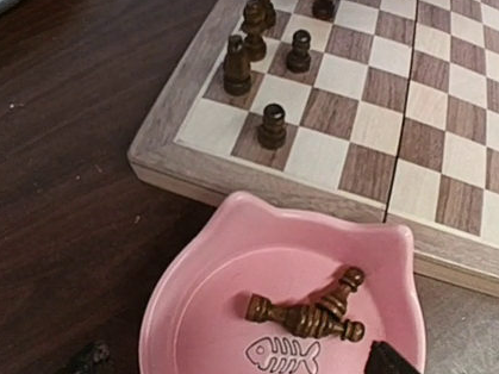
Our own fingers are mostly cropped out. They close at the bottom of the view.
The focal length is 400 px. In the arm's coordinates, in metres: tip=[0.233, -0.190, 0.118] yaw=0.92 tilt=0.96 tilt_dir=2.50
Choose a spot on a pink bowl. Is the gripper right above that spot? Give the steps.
Pink bowl: pixel (212, 365)
Where the gripper would land: (241, 368)
Offset right in the picture: about -0.014 m
Offset up in the picture: about 0.002 m
Picture right, in the arm's axes = (cos(yaw), sin(yaw)) = (cos(0.92), sin(0.92)) = (0.606, 0.796)
Picture up, in the arm's axes = (-sin(yaw), cos(yaw)) = (-0.796, 0.606)
Move = offset right * picture right + offset up * picture up = -0.014 * (0.606, 0.796) + 0.002 * (-0.796, 0.606) = (-0.010, -0.010) m
Target = tip + move = (0.233, -0.190) + (-0.010, -0.010) = (0.223, -0.200) m
Length of the move = sqrt((-0.010)^2 + (-0.010)^2) = 0.014 m
Lined up (within 0.02 m)? 0.014 < 0.02, so yes
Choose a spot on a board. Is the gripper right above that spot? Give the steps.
Board: pixel (429, 114)
Where the gripper would land: (241, 368)
Offset right in the picture: about 0.115 m
Offset up in the picture: about 0.138 m
Picture right, in the arm's axes = (cos(yaw), sin(yaw)) = (cos(0.92), sin(0.92)) = (0.606, 0.796)
Picture up, in the arm's axes = (-sin(yaw), cos(yaw)) = (-0.796, 0.606)
Move = offset right * picture right + offset up * picture up = 0.115 * (0.606, 0.796) + 0.138 * (-0.796, 0.606) = (-0.040, 0.175) m
Target = tip + move = (0.233, -0.190) + (-0.040, 0.175) = (0.193, -0.015) m
Length of the move = sqrt((-0.040)^2 + 0.175^2) = 0.180 m
Lined up (within 0.02 m)? 0.180 >= 0.02, so no
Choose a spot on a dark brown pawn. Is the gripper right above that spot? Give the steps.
Dark brown pawn: pixel (299, 58)
Where the gripper would land: (241, 368)
Offset right in the picture: about 0.035 m
Offset up in the picture: about 0.171 m
Picture right, in the arm's axes = (cos(yaw), sin(yaw)) = (cos(0.92), sin(0.92)) = (0.606, 0.796)
Picture up, in the arm's axes = (-sin(yaw), cos(yaw)) = (-0.796, 0.606)
Move = offset right * picture right + offset up * picture up = 0.035 * (0.606, 0.796) + 0.171 * (-0.796, 0.606) = (-0.115, 0.131) m
Target = tip + move = (0.233, -0.190) + (-0.115, 0.131) = (0.118, -0.059) m
Length of the move = sqrt((-0.115)^2 + 0.131^2) = 0.174 m
Lined up (within 0.02 m)? 0.174 >= 0.02, so no
